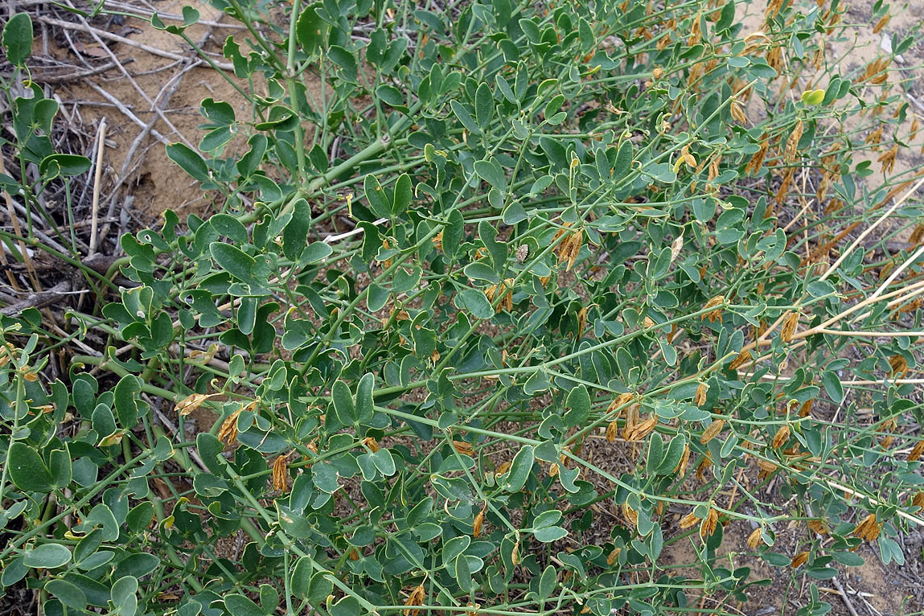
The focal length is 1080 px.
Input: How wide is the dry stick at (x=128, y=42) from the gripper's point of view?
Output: 0.004 m.
